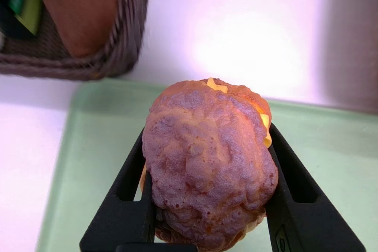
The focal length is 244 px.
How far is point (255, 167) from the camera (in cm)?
8.6
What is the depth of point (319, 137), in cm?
25.1
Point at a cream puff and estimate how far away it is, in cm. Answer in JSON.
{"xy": [206, 165], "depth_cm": 8.3}
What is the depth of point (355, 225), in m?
0.236
